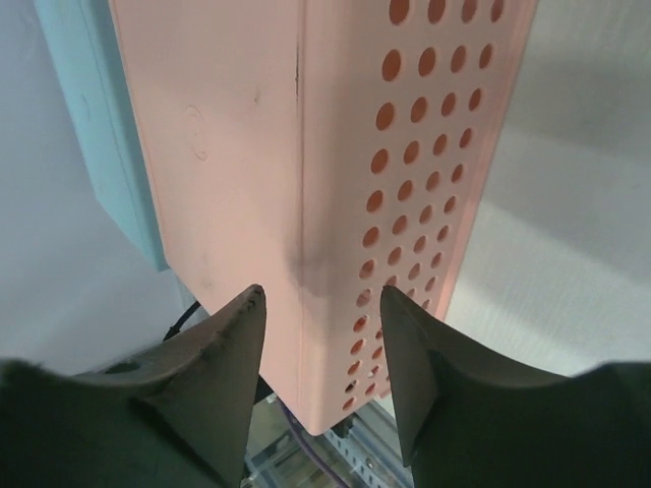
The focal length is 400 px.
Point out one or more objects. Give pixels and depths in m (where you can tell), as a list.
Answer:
- light blue mesh-sided basket (102, 122)
- pink plastic basket (234, 132): 0.154 m

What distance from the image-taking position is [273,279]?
0.170 m

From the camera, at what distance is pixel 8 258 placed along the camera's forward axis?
18.94 inches

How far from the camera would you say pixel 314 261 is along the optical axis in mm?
143

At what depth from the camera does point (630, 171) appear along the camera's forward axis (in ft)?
0.423

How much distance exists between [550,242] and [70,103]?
0.439m

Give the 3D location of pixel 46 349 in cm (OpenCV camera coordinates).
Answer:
(-40.0, 14.6, 55.7)

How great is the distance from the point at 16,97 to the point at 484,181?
487 millimetres

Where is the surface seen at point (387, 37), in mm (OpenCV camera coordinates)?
(16, -57, 107)

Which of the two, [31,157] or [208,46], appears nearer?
[208,46]

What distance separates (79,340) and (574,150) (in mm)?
664

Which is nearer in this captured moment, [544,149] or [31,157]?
[544,149]

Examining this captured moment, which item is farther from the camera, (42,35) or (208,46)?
(42,35)

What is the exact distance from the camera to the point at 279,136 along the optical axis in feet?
0.429

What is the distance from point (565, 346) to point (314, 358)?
0.352ft

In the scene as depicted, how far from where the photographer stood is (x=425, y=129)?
13.5 centimetres

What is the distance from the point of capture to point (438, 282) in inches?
7.77

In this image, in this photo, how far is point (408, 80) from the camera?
0.119 m
